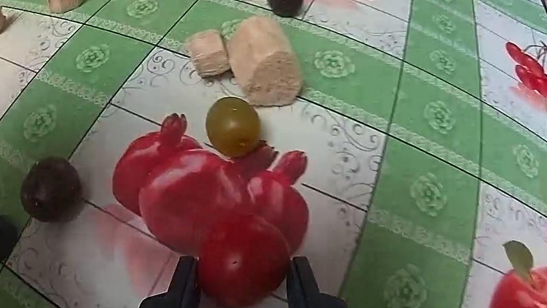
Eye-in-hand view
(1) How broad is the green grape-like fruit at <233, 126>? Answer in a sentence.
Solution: To grasp the green grape-like fruit at <233, 126>, the gripper must open about 0.9 inches.
